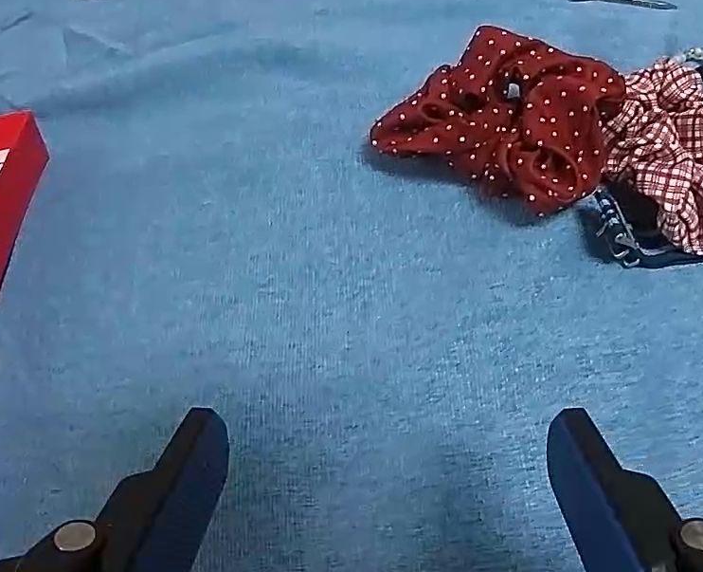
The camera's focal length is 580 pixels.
estimated depth of pixel (335, 470):
16.7 centimeters.
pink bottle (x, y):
No pink bottle in this image.
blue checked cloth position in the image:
No blue checked cloth visible.
